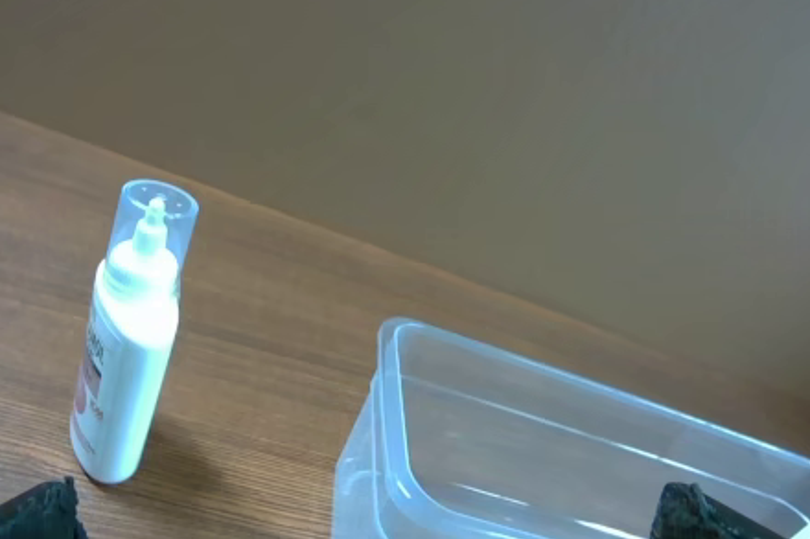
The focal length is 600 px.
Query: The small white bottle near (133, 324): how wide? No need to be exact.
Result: 3 cm or so.
